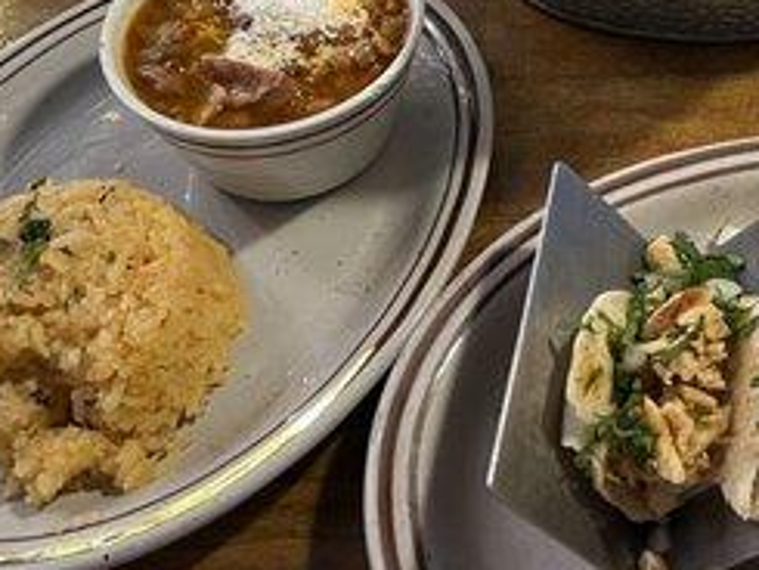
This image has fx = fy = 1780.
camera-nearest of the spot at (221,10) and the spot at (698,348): the spot at (698,348)
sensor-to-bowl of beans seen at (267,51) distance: 59 centimetres
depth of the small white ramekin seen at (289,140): 56 centimetres
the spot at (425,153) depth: 61 centimetres
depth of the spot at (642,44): 66 centimetres
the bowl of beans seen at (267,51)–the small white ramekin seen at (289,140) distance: 4 centimetres
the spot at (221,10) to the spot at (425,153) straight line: 8 centimetres
